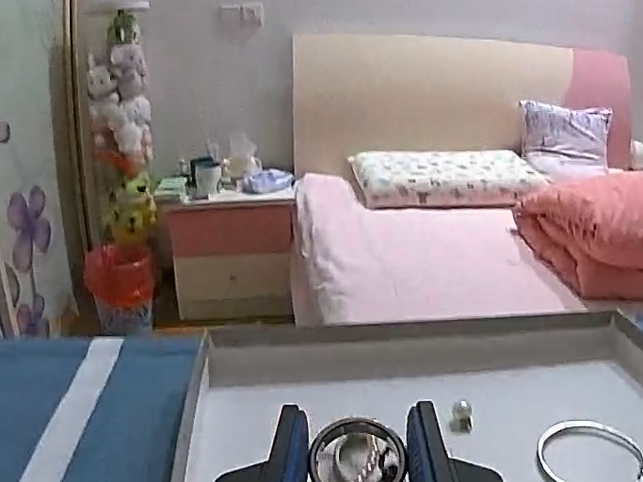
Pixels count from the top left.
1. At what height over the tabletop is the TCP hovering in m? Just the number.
0.143
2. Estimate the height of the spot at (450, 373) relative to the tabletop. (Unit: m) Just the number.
0.000
